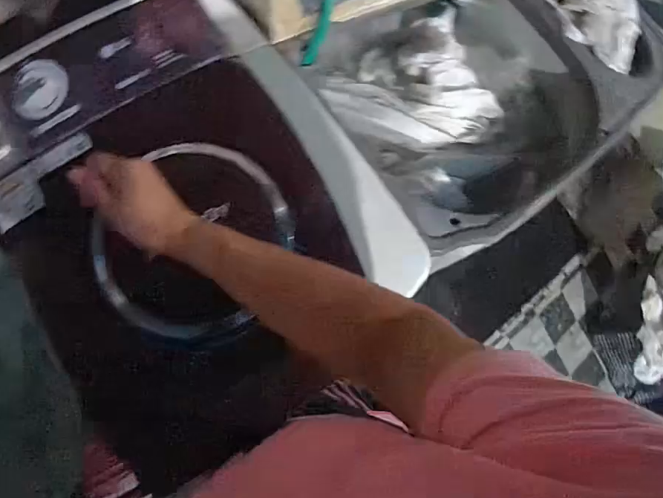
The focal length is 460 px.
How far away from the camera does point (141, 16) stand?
457 millimetres

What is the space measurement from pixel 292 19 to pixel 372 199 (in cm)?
28.8

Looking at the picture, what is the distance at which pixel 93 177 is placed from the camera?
0.370 m

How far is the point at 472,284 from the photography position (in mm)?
1592

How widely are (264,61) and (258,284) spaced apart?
30.8 cm

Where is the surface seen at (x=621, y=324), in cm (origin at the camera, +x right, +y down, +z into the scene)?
(120.8, 31.9, 159.1)

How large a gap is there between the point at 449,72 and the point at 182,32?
17.22 inches

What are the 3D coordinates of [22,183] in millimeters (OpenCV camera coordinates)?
(-336, -69, 412)

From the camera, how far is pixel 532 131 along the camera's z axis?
0.815 meters

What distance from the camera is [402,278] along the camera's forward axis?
1.659ft

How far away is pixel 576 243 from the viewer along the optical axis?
1.650 meters

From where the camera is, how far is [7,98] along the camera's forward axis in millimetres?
402

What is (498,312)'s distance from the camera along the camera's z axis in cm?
160.8

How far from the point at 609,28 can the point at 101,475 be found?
1.113m

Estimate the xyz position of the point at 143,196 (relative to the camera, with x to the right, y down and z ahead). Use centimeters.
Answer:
(-16.8, -4.6, 38.2)

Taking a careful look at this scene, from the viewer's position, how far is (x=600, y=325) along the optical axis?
5.261 ft
